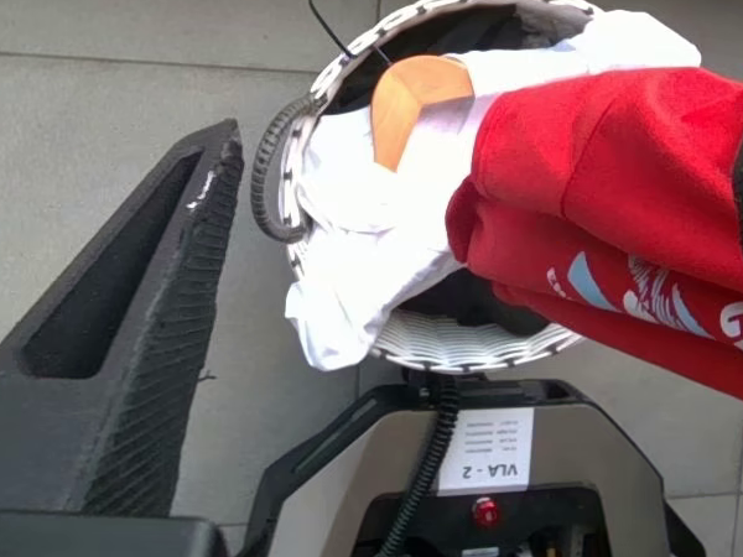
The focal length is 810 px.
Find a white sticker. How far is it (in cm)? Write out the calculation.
Pixel: (484, 452)
Opposite edges: (447, 452), (531, 452)
Apparent size = 531 - 447 = 84 px
Actual size ≈ 9.7 cm
Distance from the camera = focal length · actual size / apparent size = 810 · 9.7 / 84 = 93.5 cm
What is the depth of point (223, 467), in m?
1.106
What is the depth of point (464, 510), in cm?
89.7
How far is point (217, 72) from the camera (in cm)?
104.9
